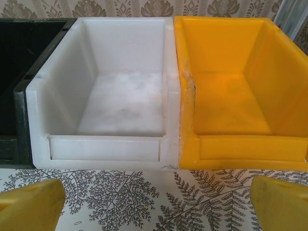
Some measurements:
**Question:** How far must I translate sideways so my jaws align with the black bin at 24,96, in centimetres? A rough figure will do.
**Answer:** 10 centimetres to the left

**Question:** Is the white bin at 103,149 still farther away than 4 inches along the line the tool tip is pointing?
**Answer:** no

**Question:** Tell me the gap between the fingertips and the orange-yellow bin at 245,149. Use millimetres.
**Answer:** roughly 93 millimetres

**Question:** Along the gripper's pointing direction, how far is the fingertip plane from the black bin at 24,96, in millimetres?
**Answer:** roughly 69 millimetres

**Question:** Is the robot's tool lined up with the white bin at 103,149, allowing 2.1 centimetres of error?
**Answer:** no

